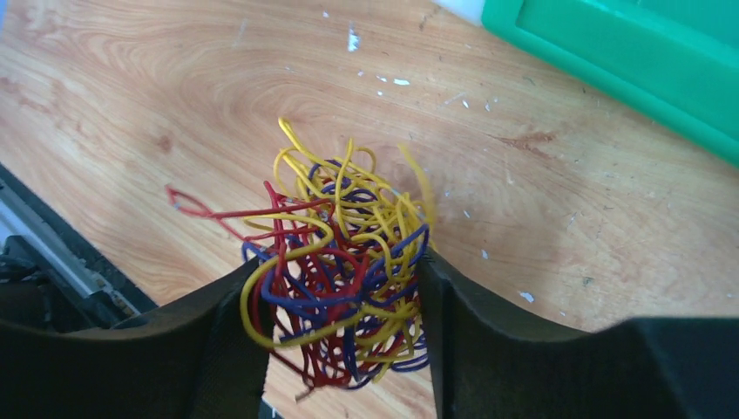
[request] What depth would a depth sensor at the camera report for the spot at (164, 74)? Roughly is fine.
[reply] 12 inches
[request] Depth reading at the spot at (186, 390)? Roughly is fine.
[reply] 3 inches
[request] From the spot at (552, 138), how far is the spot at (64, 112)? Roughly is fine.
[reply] 17 inches
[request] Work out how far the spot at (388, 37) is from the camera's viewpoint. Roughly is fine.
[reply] 8 inches
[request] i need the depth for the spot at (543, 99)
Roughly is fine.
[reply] 7 inches
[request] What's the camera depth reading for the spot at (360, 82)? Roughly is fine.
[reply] 8 inches
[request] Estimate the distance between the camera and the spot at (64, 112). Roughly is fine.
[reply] 14 inches
